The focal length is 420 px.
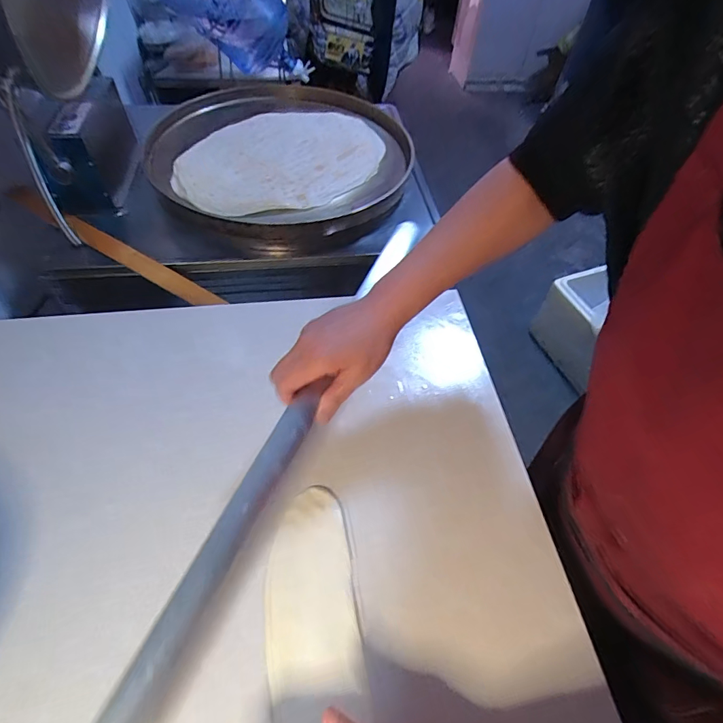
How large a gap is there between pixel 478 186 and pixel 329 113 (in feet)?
2.698

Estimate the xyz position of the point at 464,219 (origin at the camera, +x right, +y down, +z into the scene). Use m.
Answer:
(0.103, -0.141, 0.417)

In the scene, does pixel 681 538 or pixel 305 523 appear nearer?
pixel 681 538

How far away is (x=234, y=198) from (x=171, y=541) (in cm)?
67.0

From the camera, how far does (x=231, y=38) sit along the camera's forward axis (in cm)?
143.1

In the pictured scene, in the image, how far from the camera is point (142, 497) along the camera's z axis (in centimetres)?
43.8

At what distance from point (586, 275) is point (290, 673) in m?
1.629

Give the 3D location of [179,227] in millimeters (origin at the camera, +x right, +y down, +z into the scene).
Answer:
(-345, -254, 791)

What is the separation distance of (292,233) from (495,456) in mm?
557

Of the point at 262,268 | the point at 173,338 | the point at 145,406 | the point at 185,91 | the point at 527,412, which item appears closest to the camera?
the point at 145,406

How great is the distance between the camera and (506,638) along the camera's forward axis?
371 mm

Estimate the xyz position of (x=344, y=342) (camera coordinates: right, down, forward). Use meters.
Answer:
(-0.016, -0.018, 0.396)

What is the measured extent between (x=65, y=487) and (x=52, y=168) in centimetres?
60.6

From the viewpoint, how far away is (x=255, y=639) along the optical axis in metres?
0.366

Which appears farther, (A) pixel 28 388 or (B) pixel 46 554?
(A) pixel 28 388

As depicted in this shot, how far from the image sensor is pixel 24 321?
0.564 meters

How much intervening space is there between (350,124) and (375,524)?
3.323 feet

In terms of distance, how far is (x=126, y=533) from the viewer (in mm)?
414

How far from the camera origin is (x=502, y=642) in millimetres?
369

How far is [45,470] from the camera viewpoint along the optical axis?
0.456 m

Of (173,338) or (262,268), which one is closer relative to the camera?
(173,338)

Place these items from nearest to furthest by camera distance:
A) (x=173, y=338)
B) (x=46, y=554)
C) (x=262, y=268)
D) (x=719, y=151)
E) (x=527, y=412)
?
(x=719, y=151)
(x=46, y=554)
(x=173, y=338)
(x=262, y=268)
(x=527, y=412)

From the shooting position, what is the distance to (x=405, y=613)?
38.6 centimetres
